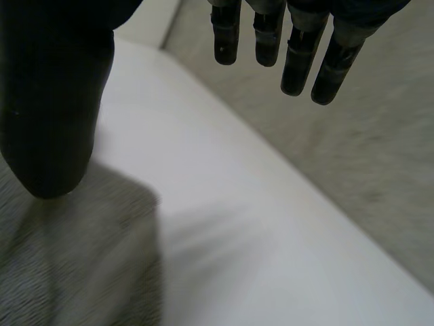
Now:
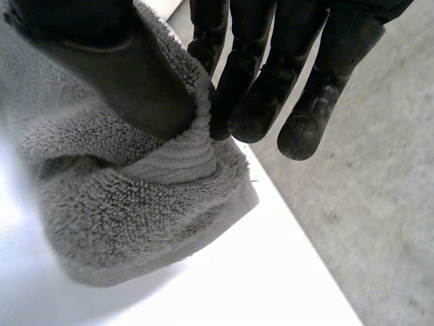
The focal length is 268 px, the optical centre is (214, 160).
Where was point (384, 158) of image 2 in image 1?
[412, 122]
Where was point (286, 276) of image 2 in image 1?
[339, 269]
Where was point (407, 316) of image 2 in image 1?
out of view
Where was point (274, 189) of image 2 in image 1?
[306, 181]
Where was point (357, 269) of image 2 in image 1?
[414, 243]
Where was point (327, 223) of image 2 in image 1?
[370, 203]
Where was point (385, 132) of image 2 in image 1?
[405, 96]
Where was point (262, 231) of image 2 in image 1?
[303, 229]
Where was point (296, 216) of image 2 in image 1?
[334, 203]
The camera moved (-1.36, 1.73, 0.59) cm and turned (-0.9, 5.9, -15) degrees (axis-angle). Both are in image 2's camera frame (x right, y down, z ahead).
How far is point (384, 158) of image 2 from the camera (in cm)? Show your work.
In image 1: (412, 122)
Lens distortion: small
Corrected for the turn = (412, 122) rotated by (0.9, -5.9, 15) degrees = (376, 166)
Parallax in x = 376 - 384 = -8 px, too small to triangulate
Estimated depth ≈ 53.9 cm
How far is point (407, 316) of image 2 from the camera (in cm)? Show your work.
In image 1: out of view, so can't triangulate
Estimated depth ≈ 50.7 cm
